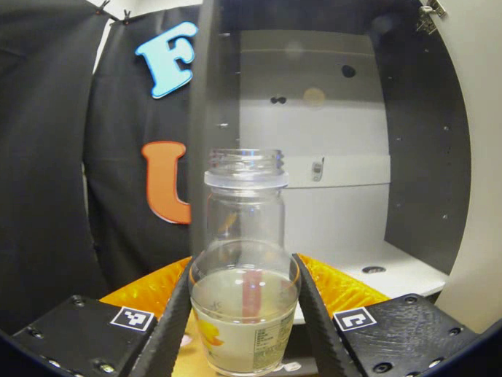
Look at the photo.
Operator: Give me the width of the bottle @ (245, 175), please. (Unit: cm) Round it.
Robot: around 3 cm
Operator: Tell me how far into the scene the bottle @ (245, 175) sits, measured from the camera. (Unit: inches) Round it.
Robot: around 4 in
